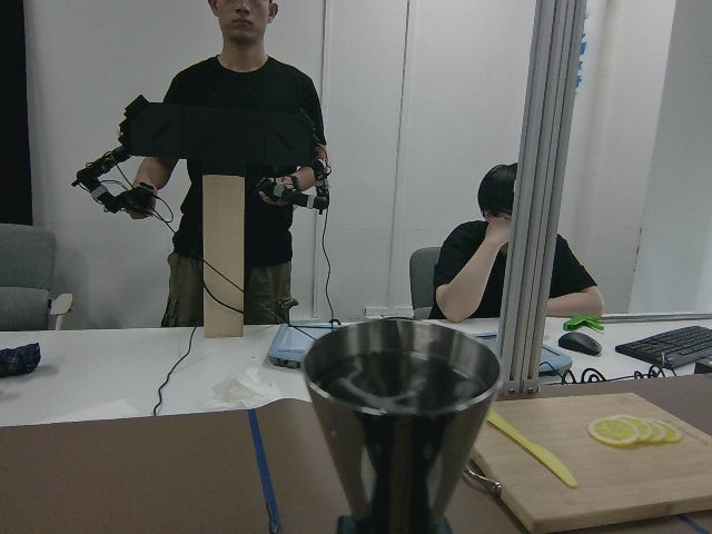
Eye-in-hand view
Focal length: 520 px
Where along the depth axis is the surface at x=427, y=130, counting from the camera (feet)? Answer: 8.9ft
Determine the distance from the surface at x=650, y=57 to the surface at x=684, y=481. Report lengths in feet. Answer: 7.7ft
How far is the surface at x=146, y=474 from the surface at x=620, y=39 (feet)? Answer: 9.1ft
